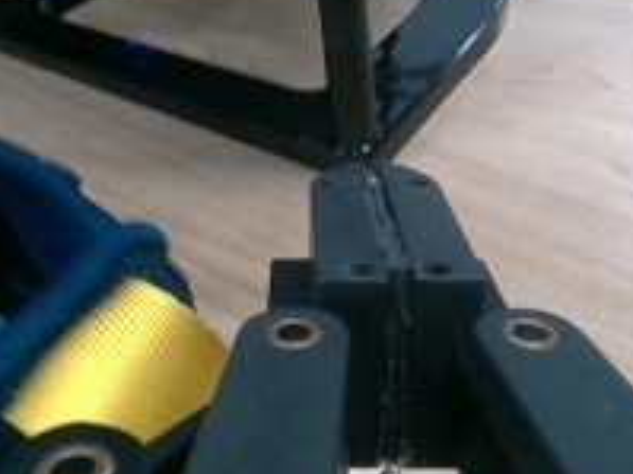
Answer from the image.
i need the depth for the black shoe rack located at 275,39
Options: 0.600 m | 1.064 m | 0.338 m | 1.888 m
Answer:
0.338 m
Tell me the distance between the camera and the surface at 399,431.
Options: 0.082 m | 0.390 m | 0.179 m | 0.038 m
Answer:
0.082 m
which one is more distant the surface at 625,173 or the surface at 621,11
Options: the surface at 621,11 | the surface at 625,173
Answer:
the surface at 621,11
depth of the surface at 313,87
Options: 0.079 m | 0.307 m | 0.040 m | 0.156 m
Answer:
0.307 m
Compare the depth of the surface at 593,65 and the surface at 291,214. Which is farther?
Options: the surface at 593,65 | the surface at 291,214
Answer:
the surface at 593,65
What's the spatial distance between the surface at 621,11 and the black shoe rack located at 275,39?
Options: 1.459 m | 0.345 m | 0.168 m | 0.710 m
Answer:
0.168 m
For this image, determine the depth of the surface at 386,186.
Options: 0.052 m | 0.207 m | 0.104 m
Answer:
0.104 m
